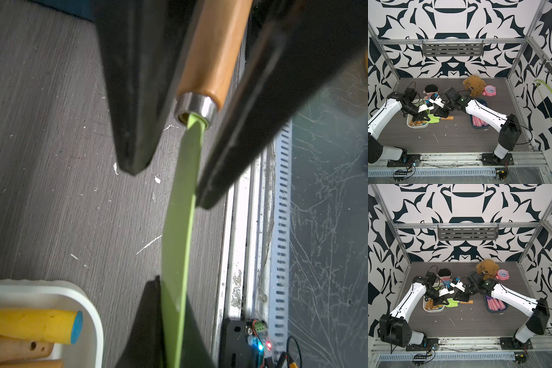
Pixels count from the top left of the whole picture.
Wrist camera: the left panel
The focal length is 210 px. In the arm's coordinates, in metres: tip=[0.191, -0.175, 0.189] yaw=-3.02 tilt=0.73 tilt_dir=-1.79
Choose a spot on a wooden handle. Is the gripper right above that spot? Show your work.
Wooden handle: at (213, 54)
Spot straight below the gripper: (120, 249)
Gap right in the image ≈ 0.011 m
Gap up in the image ≈ 0.091 m
Image right, in the arm's axes = (cos(yaw), sin(yaw)) = (cos(-3.02), sin(-3.02)) = (-0.993, -0.121)
Image up, in the arm's axes = (-sin(yaw), cos(yaw)) = (0.121, -0.993)
Move = gap right × image right + gap up × image up = 0.011 × (-0.993, -0.121) + 0.091 × (0.121, -0.993) = (0.000, -0.092) m
Goal = tip + move = (0.191, -0.175) + (0.000, -0.092) = (0.191, -0.267) m
Length of the move = √(0.000² + (-0.092)²) = 0.092 m
Lined up (within 0.02 m)? 0.092 ≥ 0.02, so no
